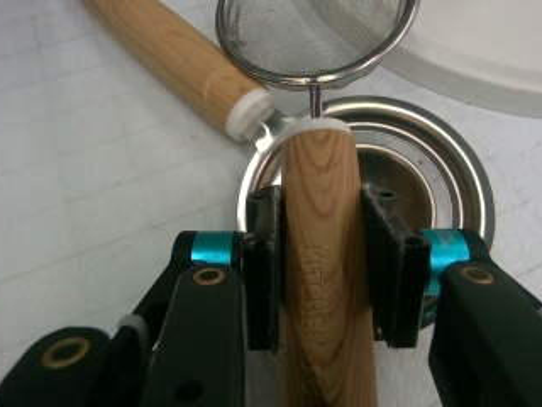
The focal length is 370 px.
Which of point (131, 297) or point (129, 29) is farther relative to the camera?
point (129, 29)

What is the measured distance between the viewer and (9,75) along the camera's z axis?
0.149 meters

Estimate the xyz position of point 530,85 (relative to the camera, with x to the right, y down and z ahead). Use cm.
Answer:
(9.4, -4.3, 13.0)

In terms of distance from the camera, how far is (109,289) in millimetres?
110

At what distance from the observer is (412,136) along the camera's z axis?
11.0cm

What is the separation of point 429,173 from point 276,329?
67mm

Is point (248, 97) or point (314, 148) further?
point (248, 97)

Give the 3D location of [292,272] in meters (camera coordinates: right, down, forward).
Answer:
(0.005, 0.015, 0.080)

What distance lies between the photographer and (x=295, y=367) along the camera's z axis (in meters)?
0.073

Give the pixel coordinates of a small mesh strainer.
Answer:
[315,39]

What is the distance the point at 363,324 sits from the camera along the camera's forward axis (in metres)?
0.075

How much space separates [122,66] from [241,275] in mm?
120

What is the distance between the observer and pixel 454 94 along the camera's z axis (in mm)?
139

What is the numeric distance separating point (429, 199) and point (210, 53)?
0.085 meters

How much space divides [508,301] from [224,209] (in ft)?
0.275

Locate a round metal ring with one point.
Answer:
[431, 192]

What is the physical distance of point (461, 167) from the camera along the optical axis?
10.3cm

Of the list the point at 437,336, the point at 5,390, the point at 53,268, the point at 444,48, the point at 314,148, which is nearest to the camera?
the point at 5,390

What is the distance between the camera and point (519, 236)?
0.115 m
